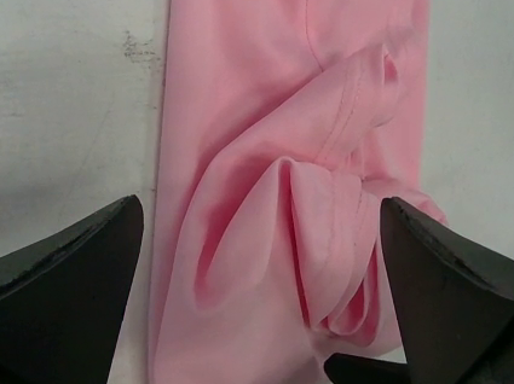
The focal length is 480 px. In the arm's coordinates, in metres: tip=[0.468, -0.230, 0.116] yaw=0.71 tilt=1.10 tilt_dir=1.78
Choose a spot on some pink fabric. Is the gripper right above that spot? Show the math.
Pink fabric: pixel (293, 124)
Going straight down, the gripper lands at: (126, 188)
Offset right in the picture: about 0.070 m
Offset up in the picture: about 0.031 m
Picture right, in the arm's axes = (cos(yaw), sin(yaw)) = (cos(0.71), sin(0.71)) = (0.758, 0.652)
Picture up, in the arm's axes = (-sin(yaw), cos(yaw)) = (-0.652, 0.758)
Move = offset right * picture right + offset up * picture up = 0.070 * (0.758, 0.652) + 0.031 * (-0.652, 0.758) = (0.033, 0.069) m
Target = tip + move = (0.468, -0.230) + (0.033, 0.069) = (0.501, -0.161) m
Distance to move = sqrt(0.033^2 + 0.069^2) = 0.076 m
Lined up (within 0.02 m)? 0.076 >= 0.02, so no
